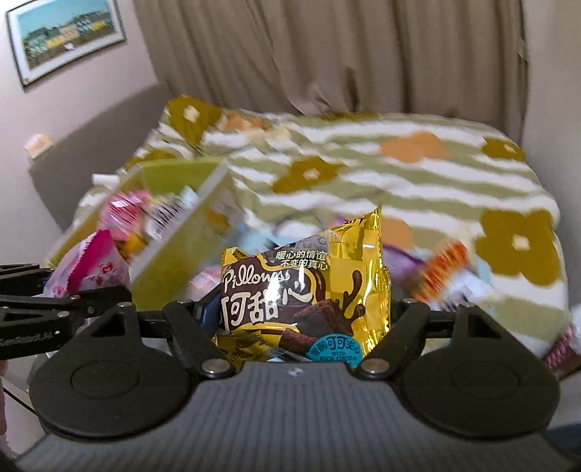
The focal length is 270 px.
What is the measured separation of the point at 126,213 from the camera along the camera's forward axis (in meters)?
0.393

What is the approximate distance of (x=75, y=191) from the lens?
3.309ft

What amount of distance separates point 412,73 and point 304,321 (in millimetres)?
1393

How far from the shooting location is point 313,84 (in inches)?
49.82

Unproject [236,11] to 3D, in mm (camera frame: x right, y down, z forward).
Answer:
(-305, -1143, 1083)

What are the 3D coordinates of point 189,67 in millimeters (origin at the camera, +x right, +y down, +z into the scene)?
(-666, -1007, 1407)

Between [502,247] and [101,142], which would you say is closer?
[502,247]

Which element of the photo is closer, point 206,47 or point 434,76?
point 434,76

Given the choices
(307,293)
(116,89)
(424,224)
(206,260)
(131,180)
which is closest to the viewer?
(307,293)

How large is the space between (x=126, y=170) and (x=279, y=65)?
0.887 metres

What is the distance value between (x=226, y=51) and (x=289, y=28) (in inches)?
17.70

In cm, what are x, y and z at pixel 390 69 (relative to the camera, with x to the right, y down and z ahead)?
(46.2, -75.8, 108.8)

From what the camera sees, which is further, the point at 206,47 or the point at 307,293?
the point at 206,47

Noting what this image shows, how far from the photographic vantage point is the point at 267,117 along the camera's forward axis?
1415 millimetres

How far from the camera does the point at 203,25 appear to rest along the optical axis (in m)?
1.188

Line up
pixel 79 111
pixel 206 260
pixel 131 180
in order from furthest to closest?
pixel 79 111 → pixel 131 180 → pixel 206 260

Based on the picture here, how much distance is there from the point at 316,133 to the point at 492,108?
0.916 meters

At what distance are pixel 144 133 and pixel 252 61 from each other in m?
0.752

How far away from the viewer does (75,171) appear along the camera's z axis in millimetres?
1001

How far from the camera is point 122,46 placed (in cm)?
116.0

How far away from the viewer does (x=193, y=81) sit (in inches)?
58.41

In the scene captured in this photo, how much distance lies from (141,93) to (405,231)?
161.9 cm

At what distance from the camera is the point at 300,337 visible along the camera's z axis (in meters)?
0.097
